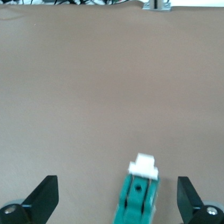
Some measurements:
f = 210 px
[request] From what the wrist cam shows, up or down to be dead-on the switch seen at (138,200)?
A: up
B: down
[reply] B
[request] Please say whether the switch seen at (138,200) lies to the right of the robot's hand.
A: Yes
B: No
[reply] A
[request] Along the approach axis only, how far from the fingertips to the switch seen at (138,200)?
A: 4.2 cm
B: 7.9 cm
C: 14.8 cm
[reply] B
